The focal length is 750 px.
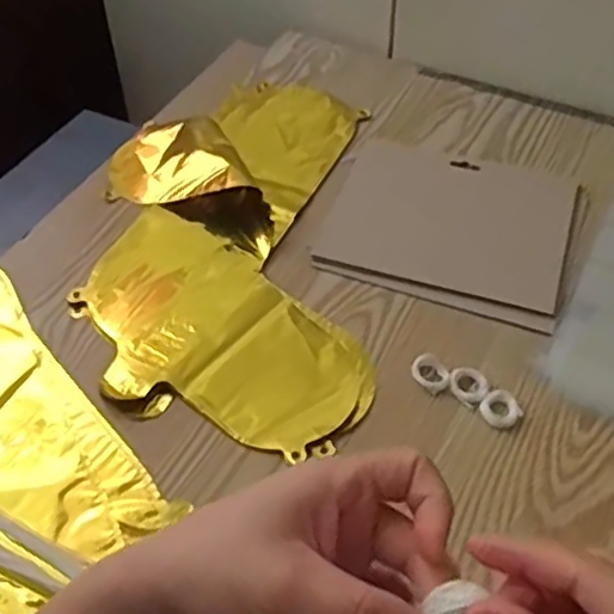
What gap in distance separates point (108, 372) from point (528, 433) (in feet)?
0.976

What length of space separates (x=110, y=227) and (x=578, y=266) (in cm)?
39.6

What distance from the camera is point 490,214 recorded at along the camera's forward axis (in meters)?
0.668

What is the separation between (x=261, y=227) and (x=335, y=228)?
0.064 m

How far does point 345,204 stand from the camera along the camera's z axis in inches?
26.57

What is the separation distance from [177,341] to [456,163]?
0.320 m

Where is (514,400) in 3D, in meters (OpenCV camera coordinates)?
(0.141, 0.064, 0.538)

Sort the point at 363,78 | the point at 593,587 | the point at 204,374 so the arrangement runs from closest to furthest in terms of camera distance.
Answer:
the point at 593,587 < the point at 204,374 < the point at 363,78

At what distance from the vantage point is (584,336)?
579 mm

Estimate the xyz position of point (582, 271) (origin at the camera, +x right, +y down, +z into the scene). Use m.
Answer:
(0.216, -0.029, 0.620)

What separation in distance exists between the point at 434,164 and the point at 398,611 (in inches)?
20.75

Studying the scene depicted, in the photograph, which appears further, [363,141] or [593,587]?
[363,141]

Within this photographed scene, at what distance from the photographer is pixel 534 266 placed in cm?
62.6

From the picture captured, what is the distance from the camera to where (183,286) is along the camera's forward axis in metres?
0.613

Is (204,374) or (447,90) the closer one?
(204,374)

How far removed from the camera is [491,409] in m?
0.533

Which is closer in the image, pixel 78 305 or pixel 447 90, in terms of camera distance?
pixel 78 305

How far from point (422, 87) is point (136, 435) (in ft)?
1.614

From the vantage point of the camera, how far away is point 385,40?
0.825 m

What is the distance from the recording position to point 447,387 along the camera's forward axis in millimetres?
545

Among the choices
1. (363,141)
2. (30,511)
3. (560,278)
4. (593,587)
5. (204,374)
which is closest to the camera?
(593,587)

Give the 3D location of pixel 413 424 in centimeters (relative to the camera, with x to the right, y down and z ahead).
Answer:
(7.2, 8.0, 52.7)

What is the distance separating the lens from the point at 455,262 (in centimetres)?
63.5
